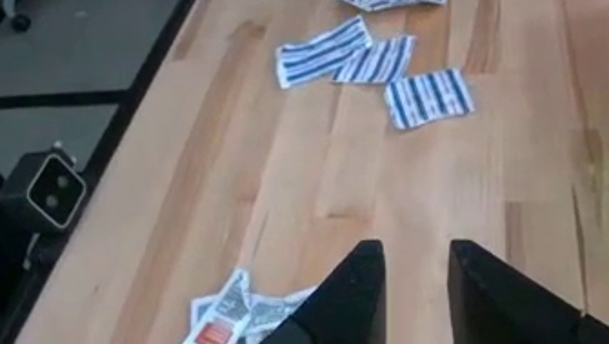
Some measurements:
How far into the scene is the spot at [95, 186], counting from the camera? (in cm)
approx. 49.0 cm
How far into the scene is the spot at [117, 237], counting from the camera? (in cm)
approx. 44.8 cm
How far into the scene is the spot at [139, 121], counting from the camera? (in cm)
approx. 53.3 cm
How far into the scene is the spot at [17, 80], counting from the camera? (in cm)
approx. 225.9 cm
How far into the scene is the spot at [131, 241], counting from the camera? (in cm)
approx. 44.3 cm
